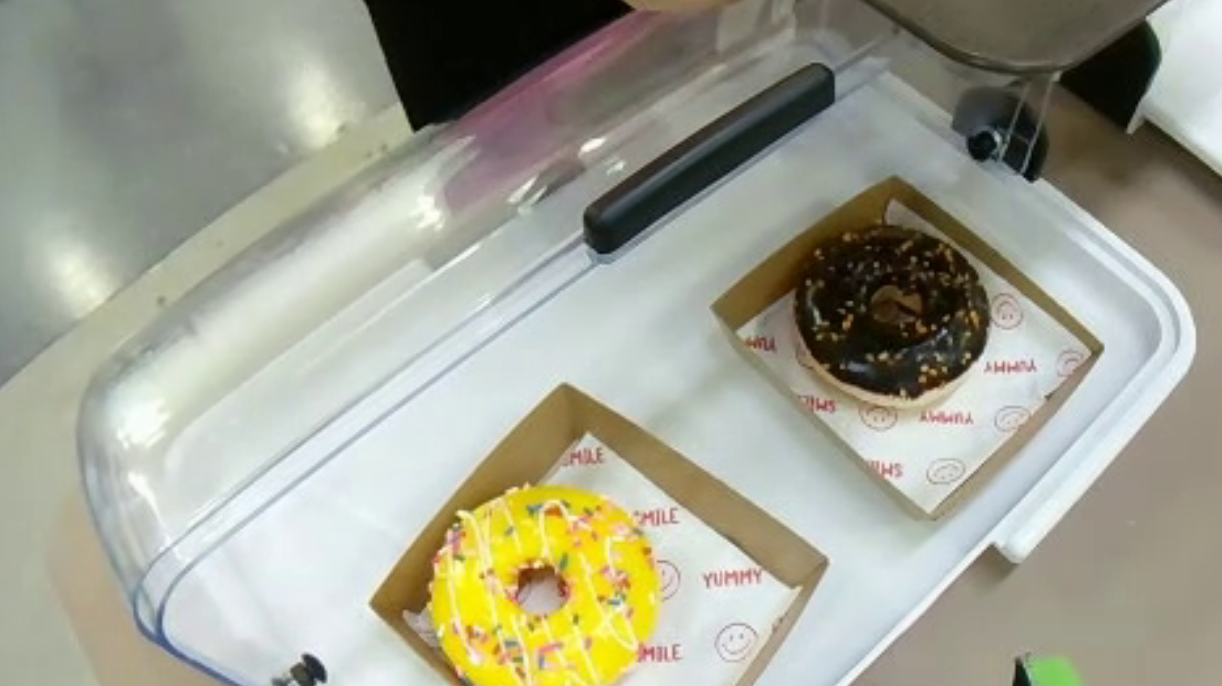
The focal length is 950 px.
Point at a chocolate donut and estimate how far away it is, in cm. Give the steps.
Position in the image: (893, 305)
Edge pixels: (796, 314), (987, 314)
Size in pixels = 987 - 796 = 191 px
Real size ≈ 9.1 cm
Depth = focal length · real size / size in pixels = 950 · 9.1 / 191 = 45.3 cm
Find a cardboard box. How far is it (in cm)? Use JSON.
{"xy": [566, 415], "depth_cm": 41.3}
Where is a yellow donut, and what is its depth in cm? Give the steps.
Position in the image: (514, 655)
Edge pixels: (433, 596), (658, 596)
Size in pixels = 658 - 433 = 225 px
Real size ≈ 9.1 cm
Depth = focal length · real size / size in pixels = 950 · 9.1 / 225 = 38.4 cm
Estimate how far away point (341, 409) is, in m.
0.251
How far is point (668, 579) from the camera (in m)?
0.399
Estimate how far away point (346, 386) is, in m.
0.254
